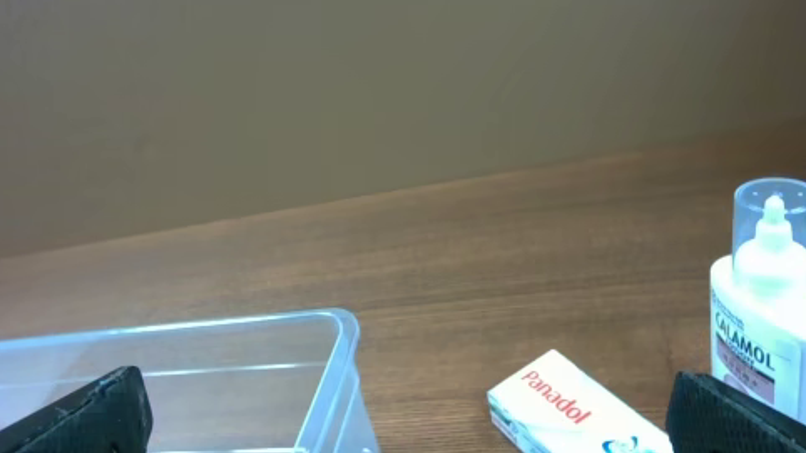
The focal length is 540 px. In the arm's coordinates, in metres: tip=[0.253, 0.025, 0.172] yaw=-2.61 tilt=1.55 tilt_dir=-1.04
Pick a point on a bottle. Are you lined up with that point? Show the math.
Bottle: at (780, 326)
Going straight down, the gripper lands: below the image
Gap right in the image ≈ 0.122 m
Gap up in the image ≈ 0.099 m
Image right, in the arm's axes = (cos(yaw), sin(yaw)) = (cos(-2.61), sin(-2.61)) = (-0.862, -0.507)
Image up, in the arm's axes = (-sin(yaw), cos(yaw)) = (0.507, -0.862)
Move = gap right * image right + gap up * image up = 0.122 * (-0.862, -0.507) + 0.099 * (0.507, -0.862) = (-0.055, -0.147) m
New position = tip + move = (0.253, 0.025) + (-0.055, -0.147) = (0.198, -0.122) m
Length of the move = sqrt((-0.055)^2 + (-0.147)^2) = 0.157 m
Lined up (within 0.02 m)? 0.157 >= 0.02, so no
